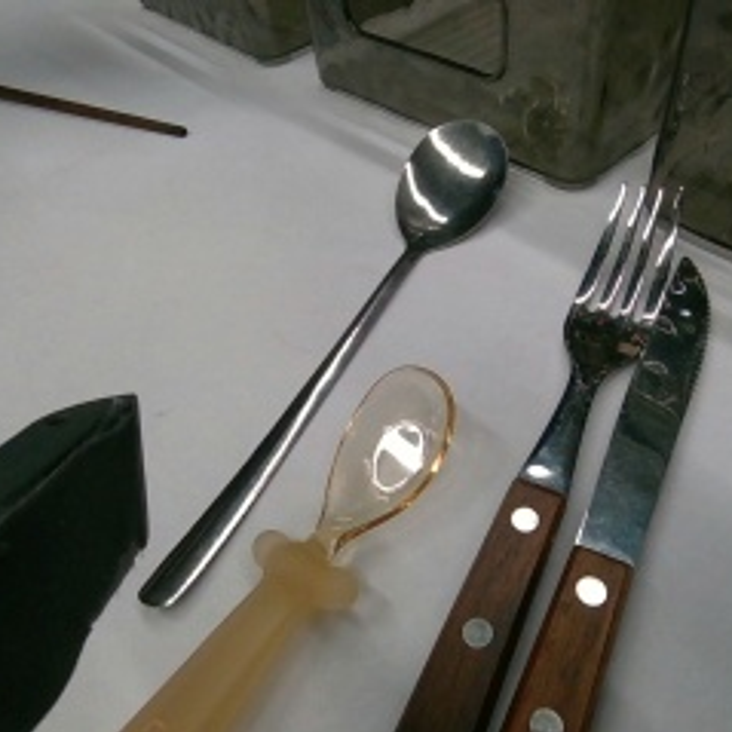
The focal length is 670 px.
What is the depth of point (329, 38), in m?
0.282
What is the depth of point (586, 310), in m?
0.190
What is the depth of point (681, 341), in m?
0.178
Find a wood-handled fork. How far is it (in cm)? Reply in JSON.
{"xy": [604, 323], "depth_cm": 18.6}
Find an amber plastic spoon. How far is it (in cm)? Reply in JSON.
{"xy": [384, 460], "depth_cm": 16.0}
